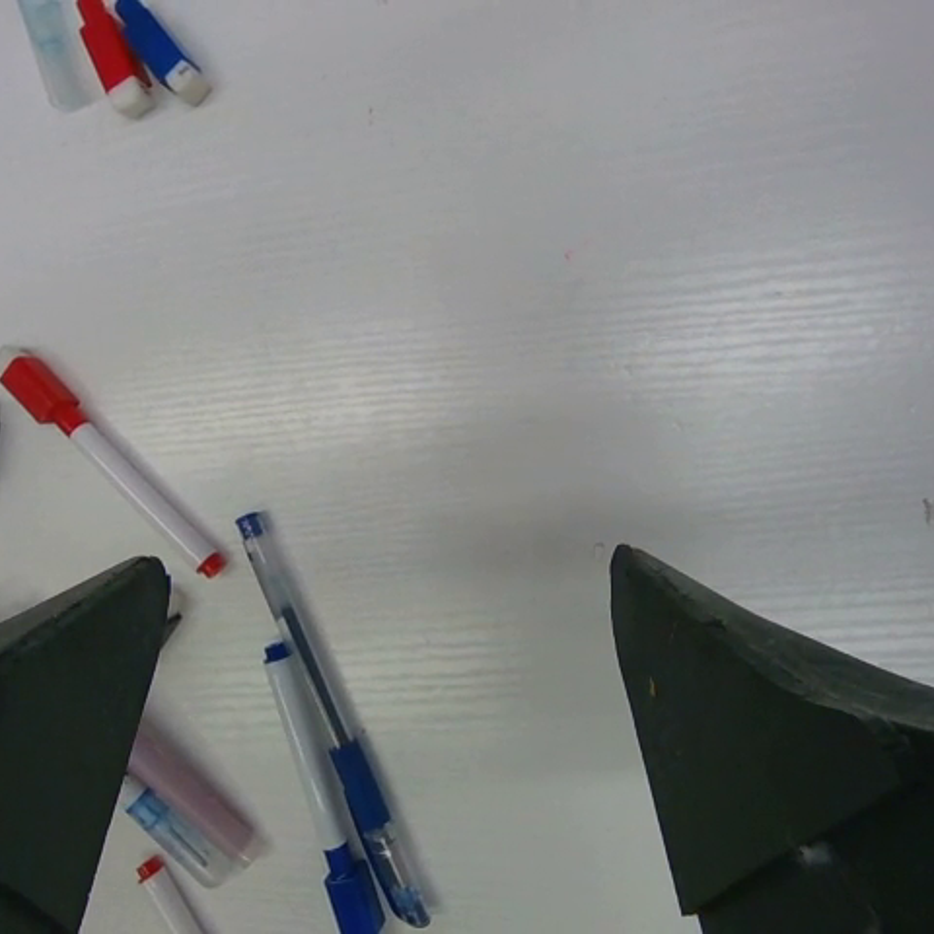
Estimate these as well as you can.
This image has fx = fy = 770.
[request] How far laterally do the gripper fingers have to travel to be aligned with the red cap at (30, 380) (centimeters)?
[reply] 12.8 to the left
[request] Forward distance along the approach axis, fingertips to the red cap at (30, 380) (centimeters)? Leave out the unit.
[reply] 11.5
[request] distance from camera to the blue cap at (351, 884) (centimeters)? Leave out the unit.
[reply] 25.4
[request] Does reaching the blue cap at (351, 884) mean moving the hand left or right?
[reply] left
